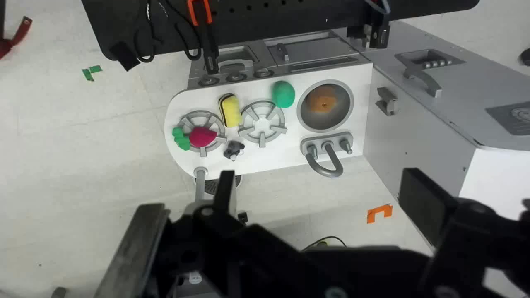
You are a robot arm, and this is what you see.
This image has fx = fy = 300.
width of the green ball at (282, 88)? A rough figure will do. 6 cm
